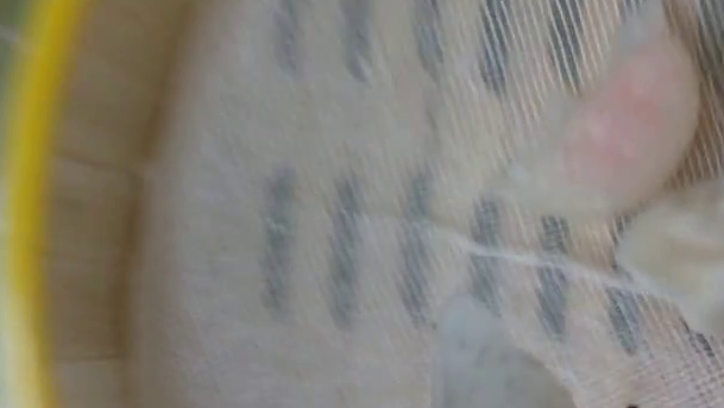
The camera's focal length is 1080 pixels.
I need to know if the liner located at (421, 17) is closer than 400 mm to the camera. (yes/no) Yes
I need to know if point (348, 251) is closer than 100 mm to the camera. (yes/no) No
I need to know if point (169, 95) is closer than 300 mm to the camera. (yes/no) Yes
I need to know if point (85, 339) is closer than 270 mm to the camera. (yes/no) Yes
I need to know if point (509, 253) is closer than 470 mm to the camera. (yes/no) Yes
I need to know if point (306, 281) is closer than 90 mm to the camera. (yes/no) No
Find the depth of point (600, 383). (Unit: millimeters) 196 mm
